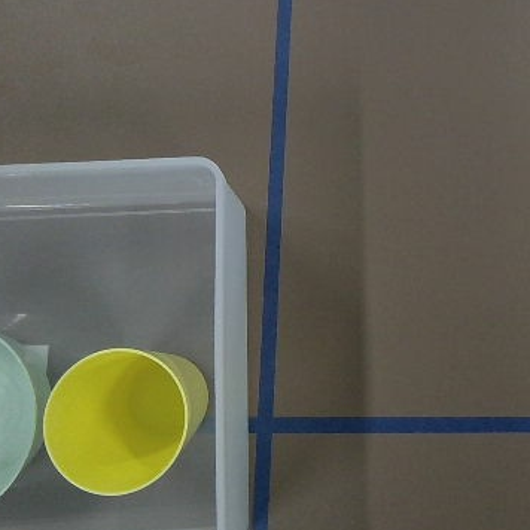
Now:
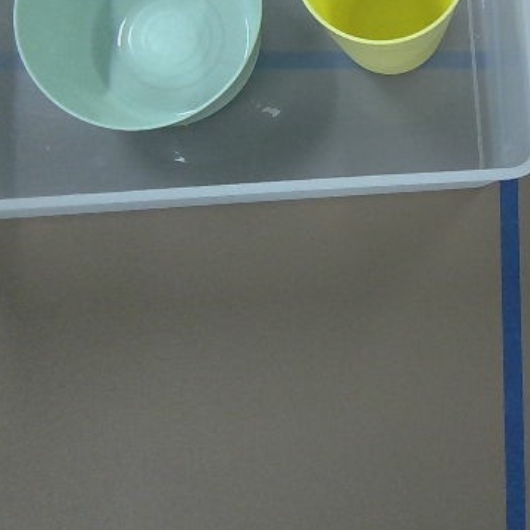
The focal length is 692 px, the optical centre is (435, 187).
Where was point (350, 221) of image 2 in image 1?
out of view
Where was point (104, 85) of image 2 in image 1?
out of view
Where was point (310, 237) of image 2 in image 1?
out of view
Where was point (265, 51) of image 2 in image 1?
hidden
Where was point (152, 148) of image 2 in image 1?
out of view
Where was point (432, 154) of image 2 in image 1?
[193, 513]
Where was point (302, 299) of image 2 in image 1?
out of view
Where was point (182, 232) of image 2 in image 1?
out of view
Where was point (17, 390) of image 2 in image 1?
out of view
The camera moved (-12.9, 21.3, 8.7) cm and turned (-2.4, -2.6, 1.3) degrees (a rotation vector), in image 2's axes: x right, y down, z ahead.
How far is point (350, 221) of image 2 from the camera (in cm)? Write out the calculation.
Match in image 1: out of view, so can't triangulate
Depth ≈ 37.0 cm
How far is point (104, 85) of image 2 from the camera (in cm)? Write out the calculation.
Match in image 1: out of view, so can't triangulate
Depth ≈ 37.6 cm
